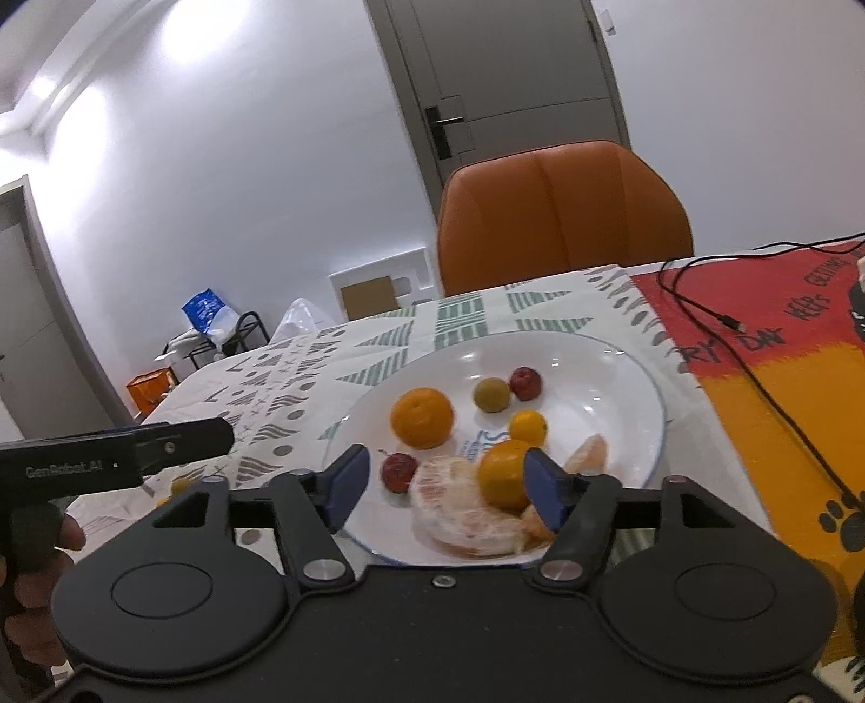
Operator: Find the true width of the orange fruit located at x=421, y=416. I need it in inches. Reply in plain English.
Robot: Somewhere near 1.7 inches.
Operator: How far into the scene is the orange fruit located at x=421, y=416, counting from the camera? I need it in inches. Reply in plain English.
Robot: 10.5 inches from the camera.
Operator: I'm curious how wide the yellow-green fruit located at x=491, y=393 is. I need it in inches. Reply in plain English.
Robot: My estimate is 1.0 inches.
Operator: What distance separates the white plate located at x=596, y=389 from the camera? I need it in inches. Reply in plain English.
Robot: Around 10.2 inches.
